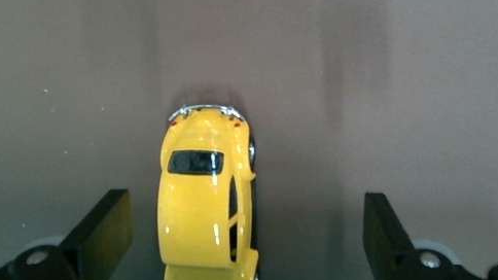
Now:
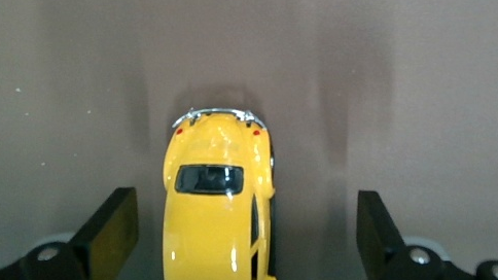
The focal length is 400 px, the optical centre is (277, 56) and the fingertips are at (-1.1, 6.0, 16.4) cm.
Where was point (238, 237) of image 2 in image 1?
[219, 212]
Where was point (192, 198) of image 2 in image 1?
[182, 177]
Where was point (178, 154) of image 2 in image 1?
[172, 143]
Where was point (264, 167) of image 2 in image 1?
[244, 154]
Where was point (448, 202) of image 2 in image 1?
[410, 189]
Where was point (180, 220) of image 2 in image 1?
[172, 198]
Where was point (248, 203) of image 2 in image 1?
[227, 182]
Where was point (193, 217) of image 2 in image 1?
[183, 195]
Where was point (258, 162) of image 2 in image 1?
[238, 149]
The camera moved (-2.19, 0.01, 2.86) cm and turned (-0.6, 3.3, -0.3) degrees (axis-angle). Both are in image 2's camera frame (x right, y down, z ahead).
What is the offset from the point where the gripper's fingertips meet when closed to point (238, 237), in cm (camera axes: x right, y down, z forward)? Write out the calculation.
In image 1: (219, 212)
Lens distortion: small
Corrected for the turn = (219, 212) rotated by (0.6, -3.3, 0.3) degrees = (195, 208)
Parallax in x = 195 - 238 = -43 px
Pixels from centre = 195 - 277 = -82 px
Depth = (focal length * move right - pixels from centre * move ahead) / parallax = (400 * (-2.19) - (-82) * 2.86) / (-43) = (-876 - (-234.52)) / (-43) = -641.48 / (-43) = 14.9 cm
Right of the camera = (x - centre x) * depth / focal length = (238 - 277) * 14.9 / 400 = -1.5 cm
Down from the camera = (y - centre y) * depth / focal length = (237 - 56) * 14.9 / 400 = 6.7 cm
From the fingertips = (right, down, depth) - fingertips = (-1.5, 6.7, 14.9) - (-1.1, 6.0, 16.4) = (-0.4, 0.7, -1.5) cm
Would the fingertips close on that exact spot? yes
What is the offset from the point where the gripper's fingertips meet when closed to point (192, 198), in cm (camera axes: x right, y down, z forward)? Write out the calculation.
In image 1: (182, 177)
Lens distortion: small
Corrected for the turn = (182, 177) rotated by (0.6, -3.3, 0.3) degrees = (157, 174)
Parallax in x = 157 - 192 = -35 px
Pixels from centre = 157 - 277 = -120 px
Depth = (focal length * move right - pixels from centre * move ahead) / parallax = (400 * (-2.19) - (-120) * 2.86) / (-35) = (-876 - (-343.2)) / (-35) = -532.8 / (-35) = 15.2 cm
Right of the camera = (x - centre x) * depth / focal length = (192 - 277) * 15.2 / 400 = -3.2 cm
Down from the camera = (y - centre y) * depth / focal length = (198 - 56) * 15.2 / 400 = 5.4 cm
From the fingertips = (right, down, depth) - fingertips = (-3.2, 5.4, 15.2) - (-1.1, 6.0, 16.4) = (-2.1, -0.6, -1.2) cm
Would the fingertips close on that exact spot? maybe
